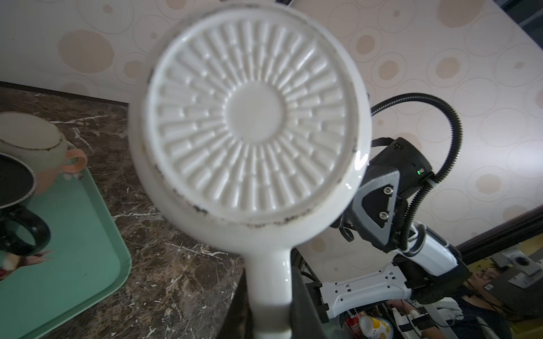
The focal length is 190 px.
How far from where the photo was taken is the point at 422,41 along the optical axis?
0.59 meters

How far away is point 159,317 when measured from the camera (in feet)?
1.10

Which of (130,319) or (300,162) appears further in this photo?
(130,319)

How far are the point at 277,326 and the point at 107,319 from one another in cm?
36.6

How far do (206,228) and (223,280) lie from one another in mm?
483

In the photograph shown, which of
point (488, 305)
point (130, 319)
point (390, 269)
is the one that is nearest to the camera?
point (130, 319)

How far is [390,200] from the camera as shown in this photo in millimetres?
177

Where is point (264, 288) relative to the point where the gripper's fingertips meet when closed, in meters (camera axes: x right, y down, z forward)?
(-0.001, -0.011, -0.026)

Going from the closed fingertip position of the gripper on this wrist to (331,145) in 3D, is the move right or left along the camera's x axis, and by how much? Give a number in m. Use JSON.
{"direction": "right", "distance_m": 0.023}

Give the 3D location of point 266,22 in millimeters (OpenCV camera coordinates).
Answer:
(-1, -51, 71)

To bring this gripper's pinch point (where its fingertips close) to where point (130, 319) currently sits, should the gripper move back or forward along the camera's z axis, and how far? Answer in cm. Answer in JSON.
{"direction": "forward", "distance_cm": 21.2}

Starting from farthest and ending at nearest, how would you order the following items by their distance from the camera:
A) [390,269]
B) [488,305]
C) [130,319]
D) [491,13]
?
[488,305] > [491,13] > [390,269] > [130,319]

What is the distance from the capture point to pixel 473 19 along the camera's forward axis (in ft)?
1.77

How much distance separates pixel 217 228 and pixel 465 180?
0.83 metres

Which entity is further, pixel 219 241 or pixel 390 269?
pixel 390 269

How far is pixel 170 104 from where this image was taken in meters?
0.06

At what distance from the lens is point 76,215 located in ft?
1.08

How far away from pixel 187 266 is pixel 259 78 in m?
0.46

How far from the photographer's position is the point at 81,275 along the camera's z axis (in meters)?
0.29

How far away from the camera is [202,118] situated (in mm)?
65

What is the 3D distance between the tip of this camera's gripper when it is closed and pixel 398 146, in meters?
0.24

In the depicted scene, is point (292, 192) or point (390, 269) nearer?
point (292, 192)

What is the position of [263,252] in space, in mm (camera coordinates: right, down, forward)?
(-2, 27, 66)

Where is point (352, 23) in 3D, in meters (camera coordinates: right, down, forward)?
(0.284, -0.466, 0.644)

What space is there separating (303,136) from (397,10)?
804 mm

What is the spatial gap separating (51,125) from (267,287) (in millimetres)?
422

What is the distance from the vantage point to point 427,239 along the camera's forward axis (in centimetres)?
34.0
